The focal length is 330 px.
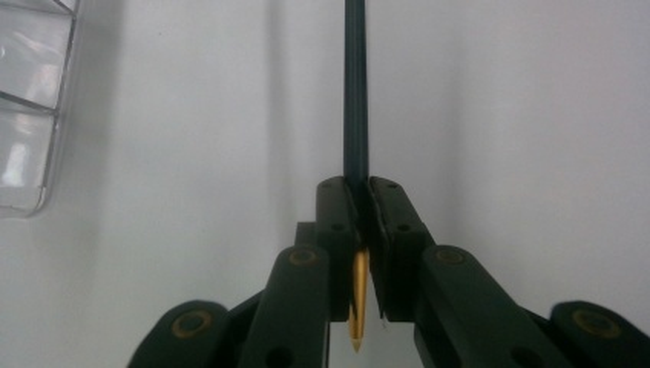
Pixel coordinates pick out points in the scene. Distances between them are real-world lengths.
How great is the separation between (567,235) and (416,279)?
0.392 ft

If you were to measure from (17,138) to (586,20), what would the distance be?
254mm

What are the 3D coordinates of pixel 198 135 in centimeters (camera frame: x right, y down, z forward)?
(-5.4, -2.0, 14.0)

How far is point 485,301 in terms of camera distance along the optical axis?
58 millimetres

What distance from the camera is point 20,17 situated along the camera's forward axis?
0.132 metres

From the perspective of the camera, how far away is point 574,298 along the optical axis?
0.152 meters

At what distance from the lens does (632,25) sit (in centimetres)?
15.9

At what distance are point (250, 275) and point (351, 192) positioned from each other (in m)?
0.072

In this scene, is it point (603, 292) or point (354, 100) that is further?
point (603, 292)

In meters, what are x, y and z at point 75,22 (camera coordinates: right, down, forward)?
(-0.103, -0.067, 0.136)

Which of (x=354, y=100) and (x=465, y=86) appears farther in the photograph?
(x=465, y=86)

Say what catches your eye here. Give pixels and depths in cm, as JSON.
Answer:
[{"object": "shaft", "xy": [354, 92], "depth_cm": 9.0}]

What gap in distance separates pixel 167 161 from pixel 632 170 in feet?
0.696

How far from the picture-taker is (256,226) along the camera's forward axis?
0.462 feet

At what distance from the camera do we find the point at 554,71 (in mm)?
155

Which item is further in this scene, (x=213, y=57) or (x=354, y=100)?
(x=213, y=57)

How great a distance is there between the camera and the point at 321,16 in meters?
0.146

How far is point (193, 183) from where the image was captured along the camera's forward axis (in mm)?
139
